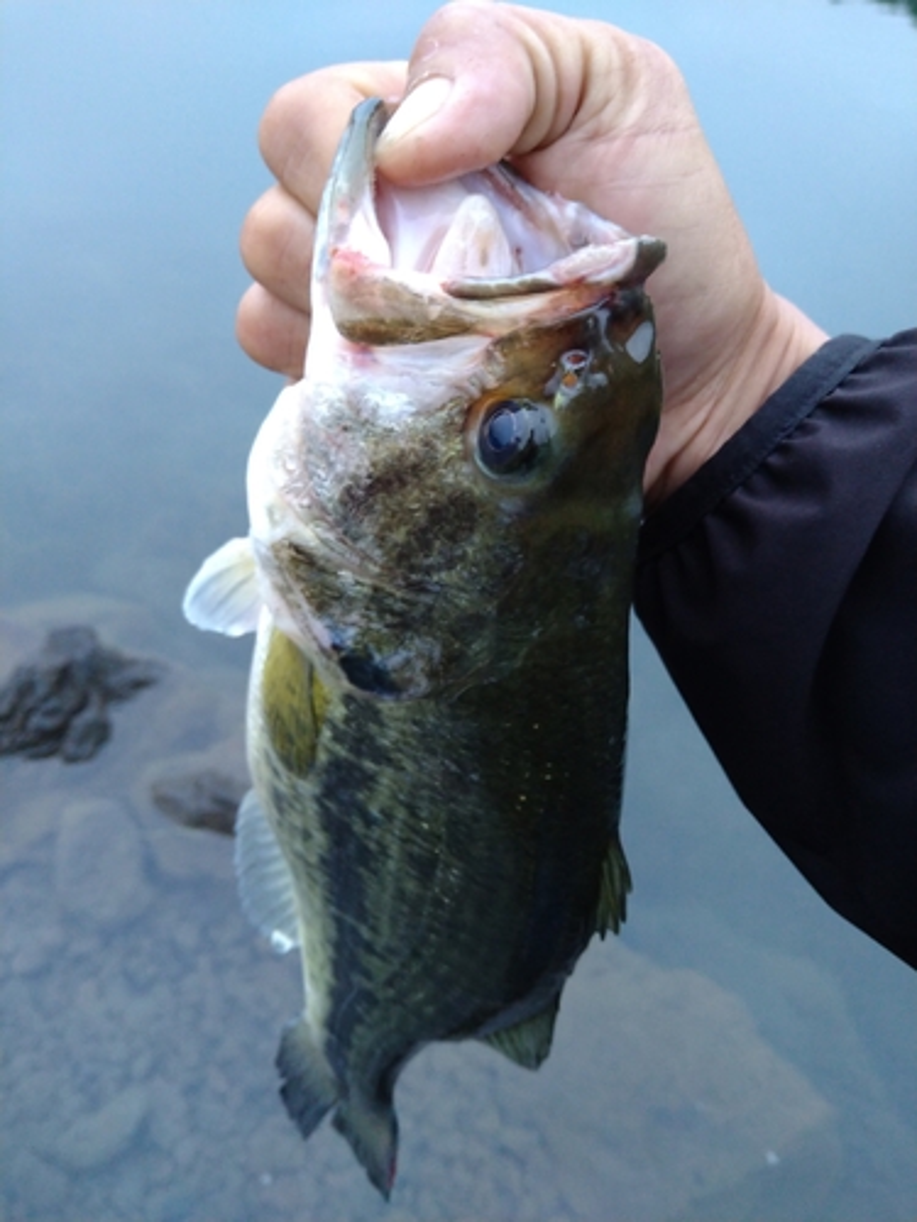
Which would the camera see as farther away: the spot at pixel column 612, row 362 or the spot at pixel column 243, row 617? Reply in plain English.
Answer:
Between the spot at pixel column 243, row 617 and the spot at pixel column 612, row 362, the one that lies farther from the camera is the spot at pixel column 243, row 617.
Depth to the fish at column 441, row 621, please. Reply in plain English.
Answer:
In camera coordinates, the fish at column 441, row 621 has a depth of 336 mm.
From the camera, how far is the spot at pixel column 495, row 741? Reply in plain English.
Answer:
The z-distance from the camera to the spot at pixel column 495, row 741 is 350 mm.
How far off is the spot at pixel column 392, row 695 from whoever took this picture? Reply in plain English.
Answer:
The camera sees the spot at pixel column 392, row 695 at a depth of 345 mm.
How far would I have to move to get from the spot at pixel column 243, row 617 to the fish at column 441, row 621 in a straight line? Reply in plain English.
Answer:
The distance separating the spot at pixel column 243, row 617 and the fish at column 441, row 621 is roughly 73 mm.
